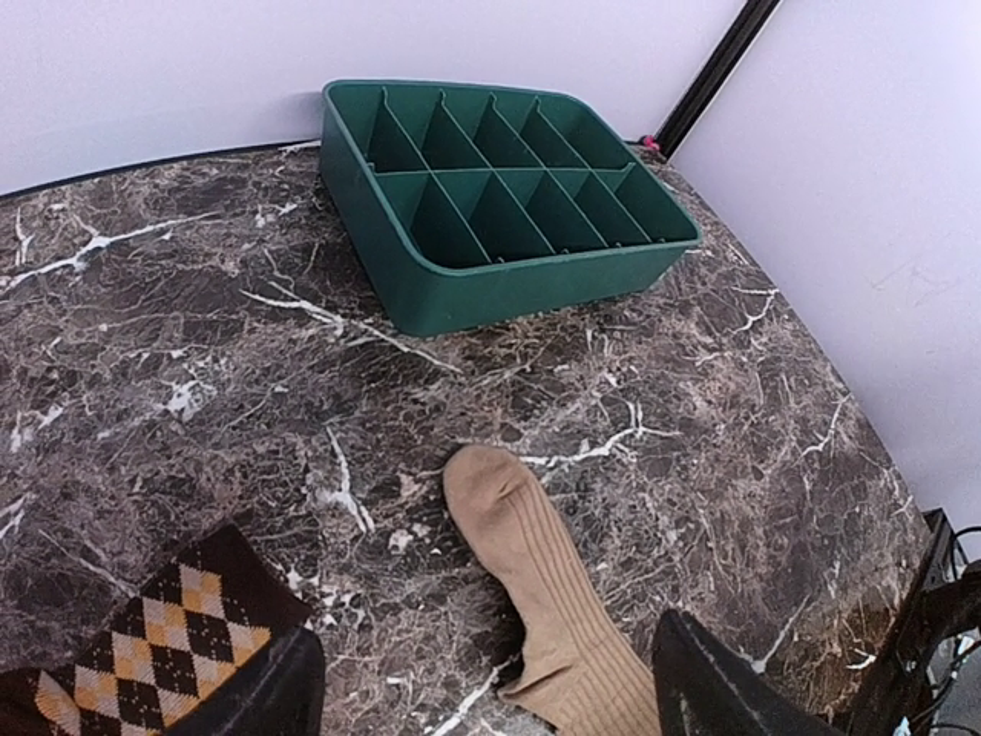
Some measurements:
Look at the tan sock @ [535, 575]: is the check sock @ [163, 646] to its left or its right in the photo?
Options: right | left
Answer: left
does moving the check sock @ [163, 646] to the tan sock @ [535, 575] mean bringing it closer to the camera or farther from the camera?
Options: closer | farther
Answer: farther
